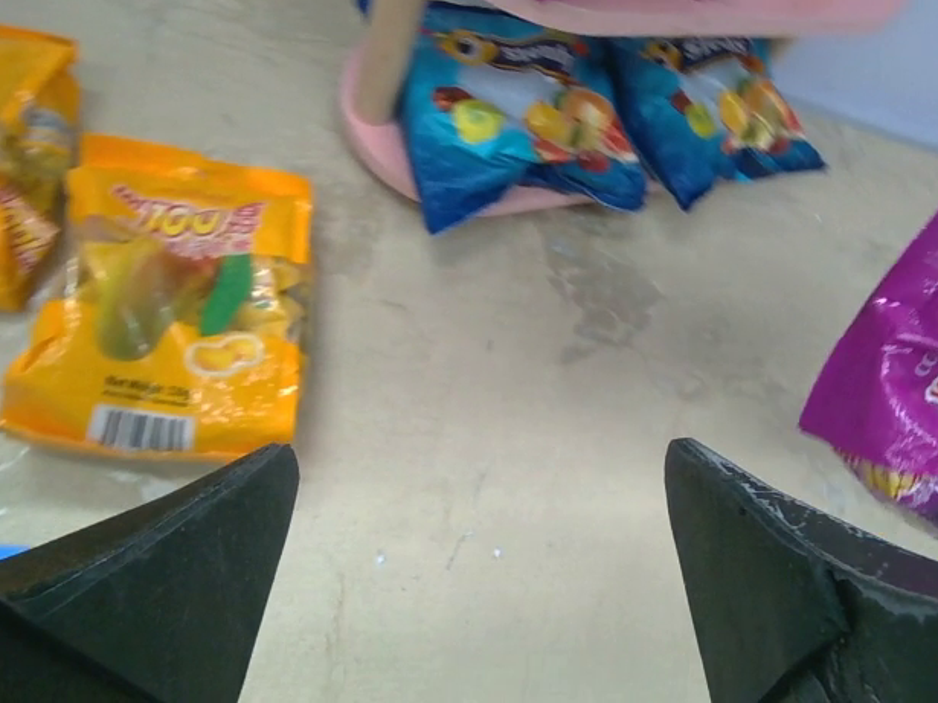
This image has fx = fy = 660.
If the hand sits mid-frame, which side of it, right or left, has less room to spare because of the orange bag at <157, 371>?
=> Left
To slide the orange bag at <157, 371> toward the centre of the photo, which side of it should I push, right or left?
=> Left
